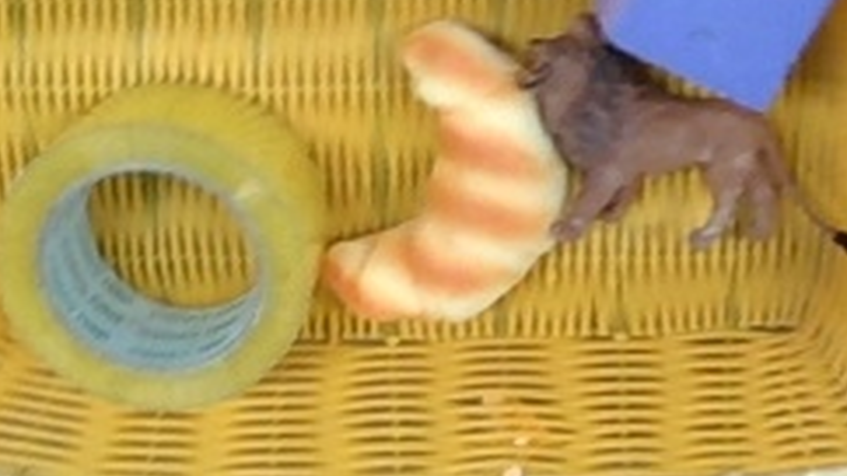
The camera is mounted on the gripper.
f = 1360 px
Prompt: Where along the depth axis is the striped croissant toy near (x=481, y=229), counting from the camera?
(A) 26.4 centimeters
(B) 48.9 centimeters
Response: B

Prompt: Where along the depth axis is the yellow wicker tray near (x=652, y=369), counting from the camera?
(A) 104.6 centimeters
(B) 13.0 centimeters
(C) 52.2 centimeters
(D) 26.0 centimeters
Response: C

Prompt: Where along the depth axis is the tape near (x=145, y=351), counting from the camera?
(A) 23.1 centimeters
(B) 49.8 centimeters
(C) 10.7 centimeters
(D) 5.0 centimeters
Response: B

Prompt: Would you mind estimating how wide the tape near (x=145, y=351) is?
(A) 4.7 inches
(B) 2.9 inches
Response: A

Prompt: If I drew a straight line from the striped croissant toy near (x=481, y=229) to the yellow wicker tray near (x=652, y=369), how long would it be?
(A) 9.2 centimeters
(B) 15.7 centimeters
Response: A

